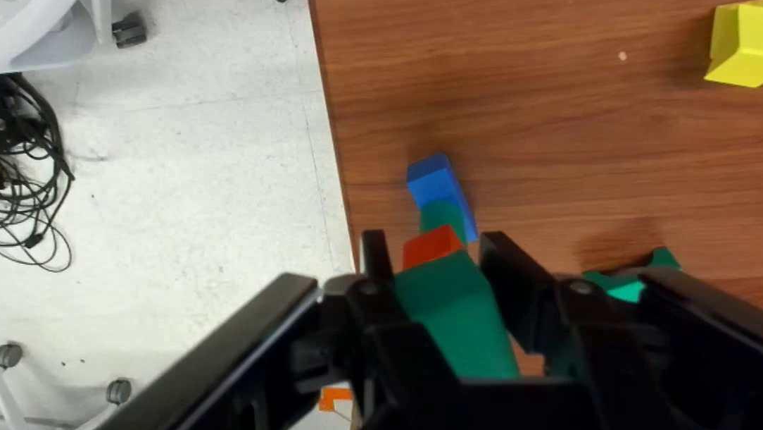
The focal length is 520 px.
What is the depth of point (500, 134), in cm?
35.0
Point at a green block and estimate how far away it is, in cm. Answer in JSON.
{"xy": [441, 213], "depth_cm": 33.1}
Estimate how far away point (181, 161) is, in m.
1.228
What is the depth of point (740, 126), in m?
0.326
